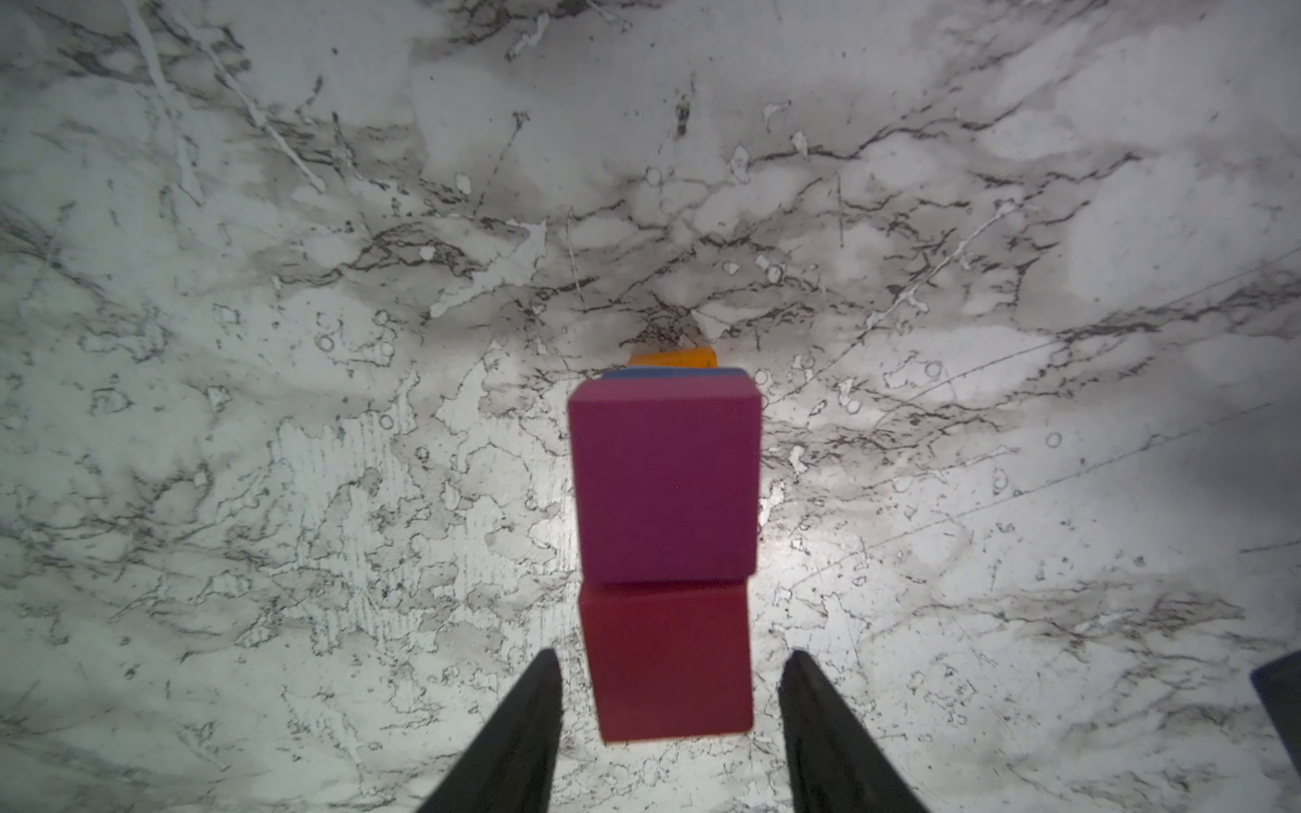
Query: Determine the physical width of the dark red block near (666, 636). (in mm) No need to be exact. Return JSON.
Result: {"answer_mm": 28}
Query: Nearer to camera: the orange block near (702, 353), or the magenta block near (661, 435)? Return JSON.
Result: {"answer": "magenta block"}
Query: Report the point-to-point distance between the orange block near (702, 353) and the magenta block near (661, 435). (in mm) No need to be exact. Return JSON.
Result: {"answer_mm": 80}
